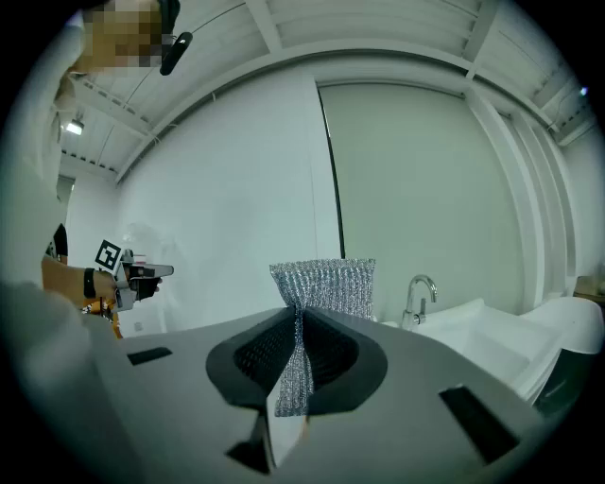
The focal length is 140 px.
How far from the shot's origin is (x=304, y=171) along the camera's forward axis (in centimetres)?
62.0

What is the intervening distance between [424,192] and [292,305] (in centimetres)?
87.8

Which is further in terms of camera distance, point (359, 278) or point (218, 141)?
point (218, 141)

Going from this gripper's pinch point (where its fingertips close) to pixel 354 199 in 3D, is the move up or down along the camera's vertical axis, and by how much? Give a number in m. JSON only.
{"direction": "up", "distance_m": 0.255}

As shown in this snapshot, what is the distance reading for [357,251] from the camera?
660mm

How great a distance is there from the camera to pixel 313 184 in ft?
1.987

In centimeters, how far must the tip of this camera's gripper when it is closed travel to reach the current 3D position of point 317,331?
2.8

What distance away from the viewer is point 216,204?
733 mm

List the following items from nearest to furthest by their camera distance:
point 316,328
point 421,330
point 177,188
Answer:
point 316,328 < point 421,330 < point 177,188

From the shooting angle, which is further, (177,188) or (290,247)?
(177,188)

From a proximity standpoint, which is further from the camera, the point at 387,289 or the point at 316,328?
the point at 387,289

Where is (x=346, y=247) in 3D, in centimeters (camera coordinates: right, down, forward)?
(20.9, 3.6, 67.3)

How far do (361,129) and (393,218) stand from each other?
1.899 ft

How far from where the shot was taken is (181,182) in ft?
2.818

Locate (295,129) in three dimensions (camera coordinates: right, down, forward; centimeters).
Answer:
(-4.2, -58.5, 65.0)

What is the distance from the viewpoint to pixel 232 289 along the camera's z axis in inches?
26.22

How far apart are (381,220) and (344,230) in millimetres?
192

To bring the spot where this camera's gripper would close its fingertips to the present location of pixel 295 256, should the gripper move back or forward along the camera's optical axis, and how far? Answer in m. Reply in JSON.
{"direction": "forward", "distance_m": 0.497}

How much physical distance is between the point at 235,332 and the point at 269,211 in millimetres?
624

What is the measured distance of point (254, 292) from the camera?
2.083 feet

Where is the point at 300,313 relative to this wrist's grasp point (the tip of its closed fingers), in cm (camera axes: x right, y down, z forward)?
(0.4, 0.6, 0.1)

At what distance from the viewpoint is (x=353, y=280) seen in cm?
10.8

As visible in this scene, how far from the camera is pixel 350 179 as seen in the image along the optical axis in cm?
69.9

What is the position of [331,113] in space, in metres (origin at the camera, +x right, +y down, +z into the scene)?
(0.186, -0.837, 0.758)

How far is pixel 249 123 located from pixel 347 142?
63.5 centimetres

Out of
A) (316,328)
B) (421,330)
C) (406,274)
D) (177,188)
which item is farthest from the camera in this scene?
(177,188)

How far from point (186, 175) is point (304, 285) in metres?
1.258
